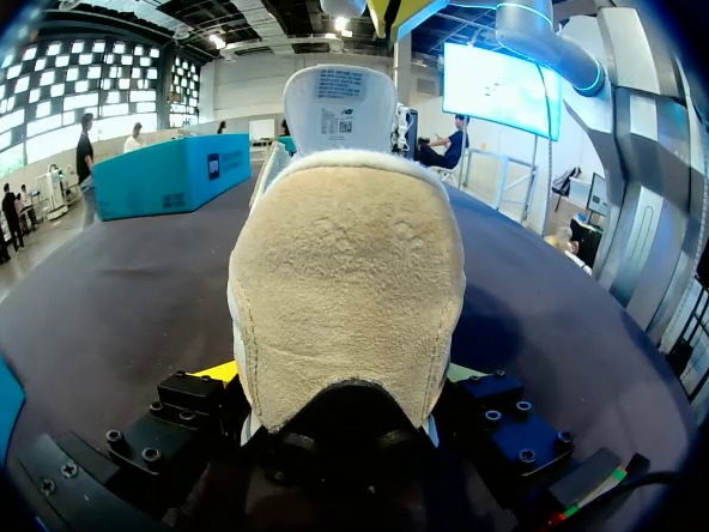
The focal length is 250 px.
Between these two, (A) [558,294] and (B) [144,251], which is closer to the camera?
(A) [558,294]

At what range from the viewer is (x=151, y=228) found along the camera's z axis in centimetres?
31.6

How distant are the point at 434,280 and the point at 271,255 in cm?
4.2

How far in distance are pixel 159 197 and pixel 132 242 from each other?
0.138 m

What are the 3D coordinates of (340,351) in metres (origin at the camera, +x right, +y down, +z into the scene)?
(-0.003, 0.022, 0.062)

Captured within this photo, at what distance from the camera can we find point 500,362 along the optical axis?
144mm

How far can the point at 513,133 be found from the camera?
8.492 ft

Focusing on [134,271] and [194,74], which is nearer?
[134,271]

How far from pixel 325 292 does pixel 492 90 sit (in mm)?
2175

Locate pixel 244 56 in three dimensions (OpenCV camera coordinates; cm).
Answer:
(-264.5, -523.1, 424.5)

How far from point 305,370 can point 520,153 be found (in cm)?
366.6

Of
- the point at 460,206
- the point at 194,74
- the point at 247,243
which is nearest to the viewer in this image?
the point at 247,243

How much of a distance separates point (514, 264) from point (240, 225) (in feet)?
1.234

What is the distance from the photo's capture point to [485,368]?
141mm

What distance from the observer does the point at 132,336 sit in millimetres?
131

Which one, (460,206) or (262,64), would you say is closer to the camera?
(460,206)

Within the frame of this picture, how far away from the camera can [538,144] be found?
89.90 inches

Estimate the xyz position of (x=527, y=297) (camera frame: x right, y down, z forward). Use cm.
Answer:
(17.8, 3.2, 21.4)

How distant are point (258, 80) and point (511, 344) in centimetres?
689.2

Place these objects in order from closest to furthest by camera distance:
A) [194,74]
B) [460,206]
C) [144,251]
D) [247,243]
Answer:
1. [247,243]
2. [144,251]
3. [460,206]
4. [194,74]

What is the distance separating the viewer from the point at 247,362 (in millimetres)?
65

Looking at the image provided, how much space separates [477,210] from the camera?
1.643 ft

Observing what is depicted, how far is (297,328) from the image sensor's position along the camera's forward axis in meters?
0.062
